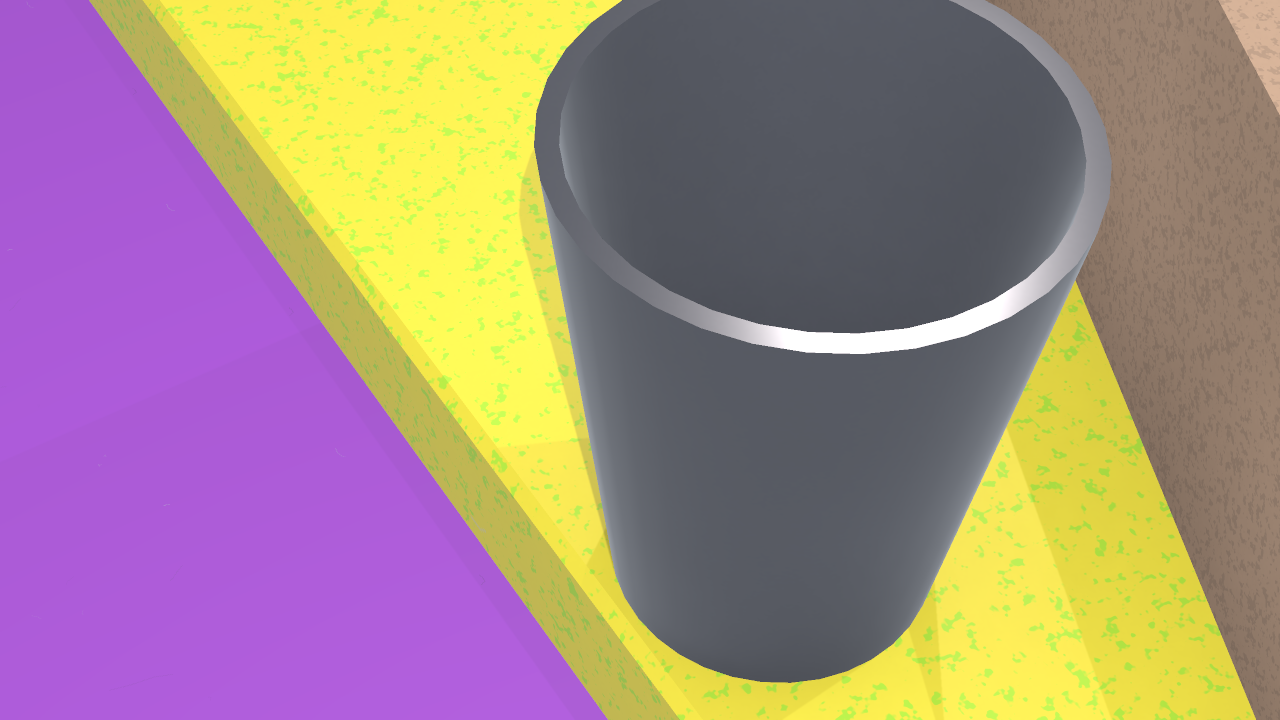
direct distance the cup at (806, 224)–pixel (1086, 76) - 65 mm
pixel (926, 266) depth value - 292 mm
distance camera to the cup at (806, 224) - 298 mm
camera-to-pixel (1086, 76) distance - 334 mm
